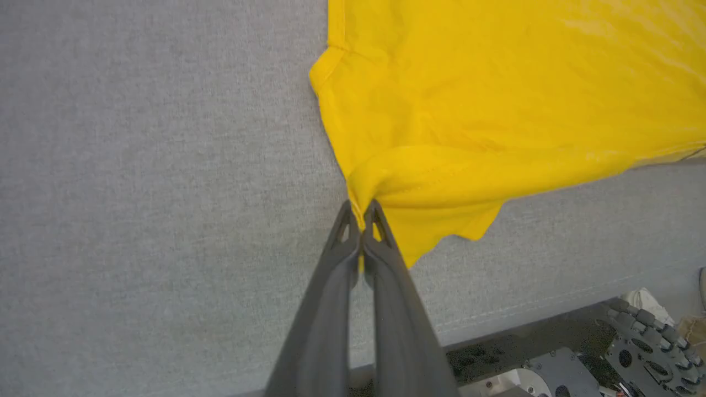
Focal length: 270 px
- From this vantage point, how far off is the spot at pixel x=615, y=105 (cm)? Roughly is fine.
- 21 cm.
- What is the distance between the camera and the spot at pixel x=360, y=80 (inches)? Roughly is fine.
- 7 in.
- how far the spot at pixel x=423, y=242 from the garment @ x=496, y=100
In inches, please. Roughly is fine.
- 5 in.
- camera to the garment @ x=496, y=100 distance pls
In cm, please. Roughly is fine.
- 19 cm.
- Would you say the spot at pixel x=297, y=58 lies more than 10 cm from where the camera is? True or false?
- True.
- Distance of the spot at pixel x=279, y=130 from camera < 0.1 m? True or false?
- False.
